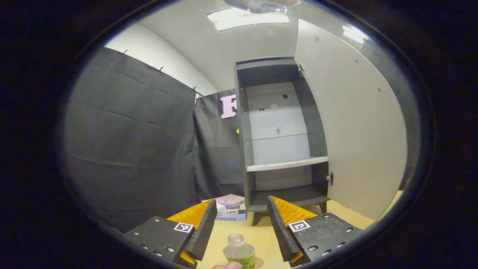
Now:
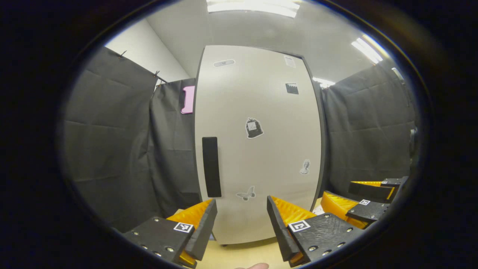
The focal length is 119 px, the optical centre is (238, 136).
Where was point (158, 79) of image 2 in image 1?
[196, 93]
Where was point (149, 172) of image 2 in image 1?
[192, 167]
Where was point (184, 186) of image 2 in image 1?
[223, 178]
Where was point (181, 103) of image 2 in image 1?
[220, 111]
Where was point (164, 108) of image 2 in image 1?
[206, 115]
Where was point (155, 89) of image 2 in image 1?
[195, 101]
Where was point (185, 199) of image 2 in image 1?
[223, 190]
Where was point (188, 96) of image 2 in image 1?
[225, 104]
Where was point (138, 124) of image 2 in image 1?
[184, 128]
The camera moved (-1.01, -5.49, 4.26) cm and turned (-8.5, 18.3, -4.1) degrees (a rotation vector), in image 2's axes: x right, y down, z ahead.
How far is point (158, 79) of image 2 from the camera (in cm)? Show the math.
In image 1: (196, 93)
Lens distortion: too large to triangulate
Depth ≈ 29.4 cm
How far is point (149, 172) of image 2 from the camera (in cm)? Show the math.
In image 1: (192, 167)
Lens distortion: too large to triangulate
Depth ≈ 21.5 cm
